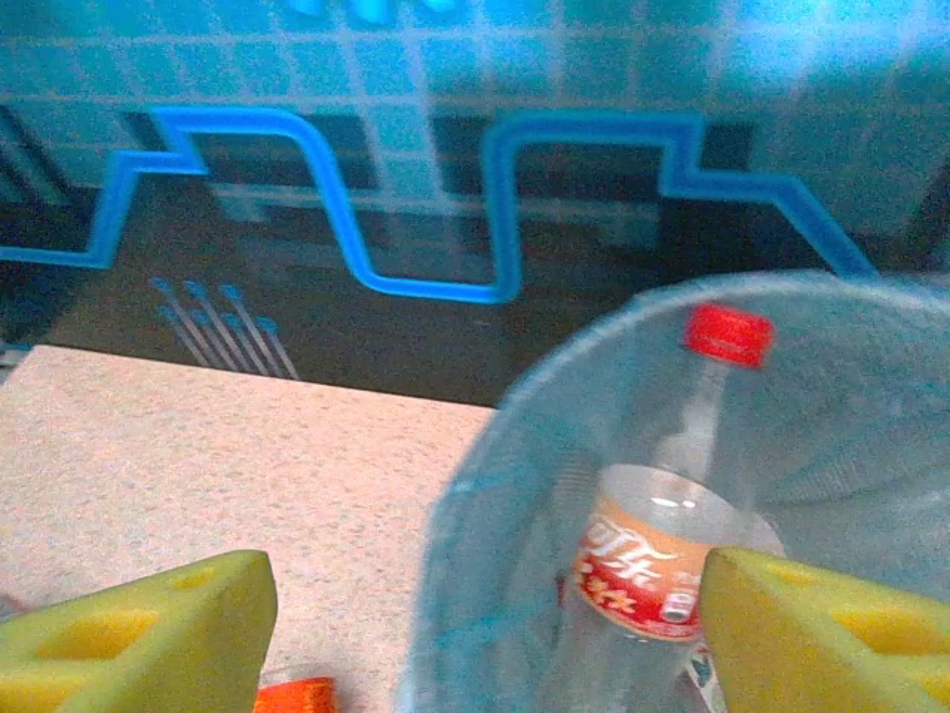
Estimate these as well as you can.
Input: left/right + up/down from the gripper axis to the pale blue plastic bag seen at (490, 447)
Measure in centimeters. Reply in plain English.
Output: In the gripper's frame, pointing the fingers straight at the pale blue plastic bag seen at (490, 447) calls for a shift of 0.3 cm right and 4.4 cm down.
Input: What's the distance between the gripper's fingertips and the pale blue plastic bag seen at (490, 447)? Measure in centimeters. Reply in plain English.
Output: The gap from the gripper tips to the pale blue plastic bag seen at (490, 447) is around 10.9 cm.
